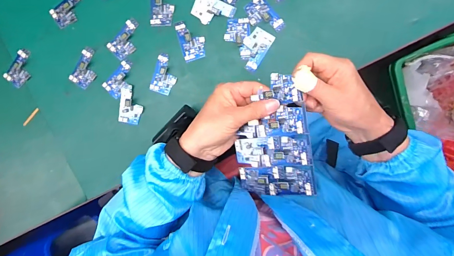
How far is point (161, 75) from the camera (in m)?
0.423
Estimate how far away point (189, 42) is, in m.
0.413
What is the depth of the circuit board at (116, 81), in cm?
43.4
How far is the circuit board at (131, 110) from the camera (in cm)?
43.3
